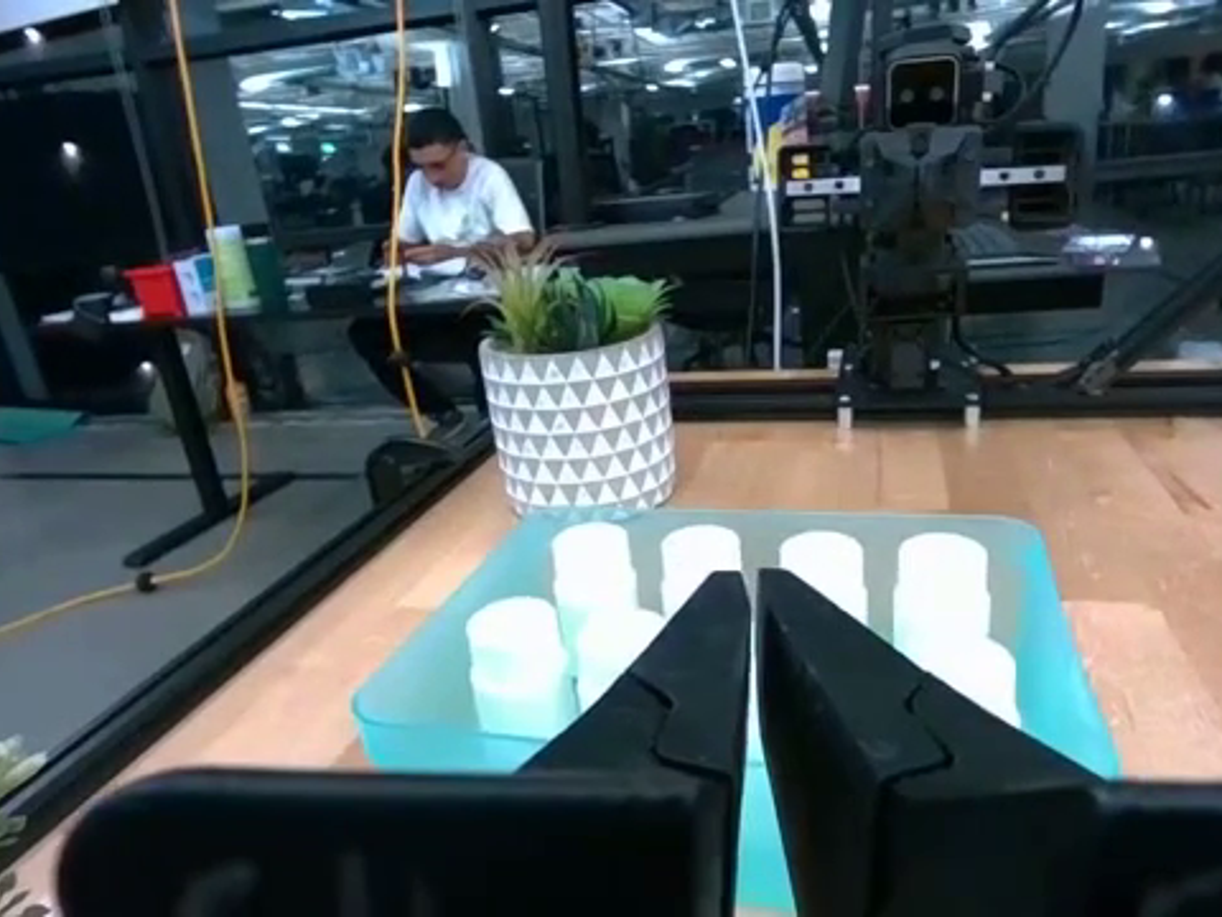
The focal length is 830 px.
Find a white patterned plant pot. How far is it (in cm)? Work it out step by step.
Pixel: (579, 403)
Edge pixels: (495, 430), (670, 417)
Size in pixels = √((670 − 495)² + (430 − 417)²) = 175 px
Actual size ≈ 12.2 cm
Distance = focal length × actual size ÷ size in pixels = 830 × 12.2 ÷ 175 = 57.9 cm
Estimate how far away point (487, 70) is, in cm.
309.6
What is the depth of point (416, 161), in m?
2.70
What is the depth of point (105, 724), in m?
0.38
